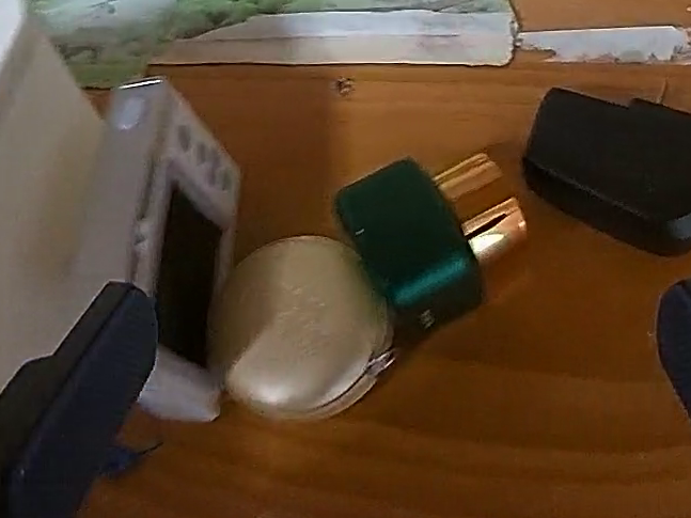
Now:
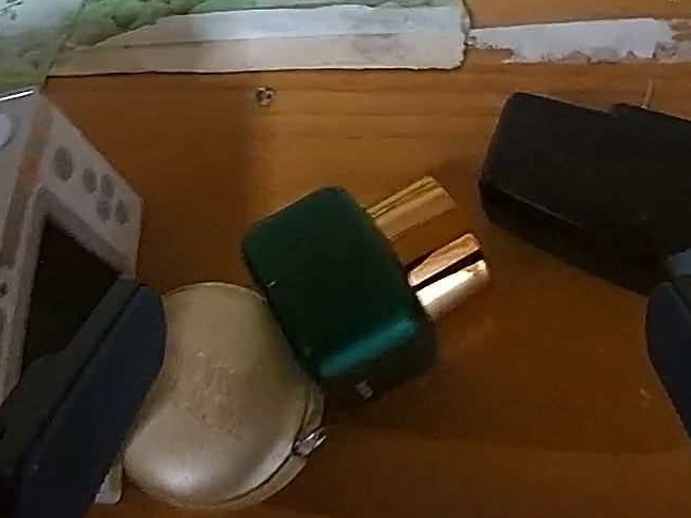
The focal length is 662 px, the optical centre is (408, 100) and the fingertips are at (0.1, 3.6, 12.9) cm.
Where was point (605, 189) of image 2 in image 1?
[620, 166]
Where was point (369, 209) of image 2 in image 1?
[435, 177]
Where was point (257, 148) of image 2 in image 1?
[338, 129]
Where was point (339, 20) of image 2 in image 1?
[407, 23]
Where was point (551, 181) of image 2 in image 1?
[578, 159]
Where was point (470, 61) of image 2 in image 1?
[517, 59]
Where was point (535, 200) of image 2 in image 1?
[565, 174]
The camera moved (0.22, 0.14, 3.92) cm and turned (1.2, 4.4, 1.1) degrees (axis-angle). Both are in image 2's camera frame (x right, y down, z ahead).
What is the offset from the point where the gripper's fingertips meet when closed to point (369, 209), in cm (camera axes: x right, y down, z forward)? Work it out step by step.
In image 1: (435, 177)
Lens distortion: too large to triangulate
Depth ~ 13.5 cm
Right of the camera = (x - centre x) * depth / focal length = (369 - 408) * 13.5 / 662 = -0.8 cm
Down from the camera = (y - centre y) * depth / focal length = (209 - 100) * 13.5 / 662 = 2.2 cm
From the fingertips = (right, down, depth) - fingertips = (-0.8, 2.2, 13.5) - (0.1, 3.6, 12.9) = (-0.9, -1.4, 0.6) cm
Between the fingers? maybe
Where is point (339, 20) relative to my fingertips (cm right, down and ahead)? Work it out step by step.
In image 1: (407, 23)
Lens distortion: small
With the camera's turn undone = (407, 23) rotated by (-1.2, -4.4, -1.1) degrees = (355, 37)
Shift in y = 37 - 20 = 17 px
Pixels from centre = 37 - 100 = -63 px
Depth = (focal length * move down - pixels from centre * move ahead) / shift = (662 * 0.14 - (-63) * 3.92) / 17 = (92.68 - (-246.96)) / 17 = 339.64 / 17 = 20.0 cm
Right of the camera = (x - centre x) * depth / focal length = (339 - 408) * 20.0 / 662 = -2.1 cm
Down from the camera = (y - centre y) * depth / focal length = (20 - 100) * 20.0 / 662 = -2.4 cm
From the fingertips = (right, down, depth) - fingertips = (-2.1, -2.4, 20.0) - (0.1, 3.6, 12.9) = (-2.2, -6.0, 7.1) cm
Between the fingers? no
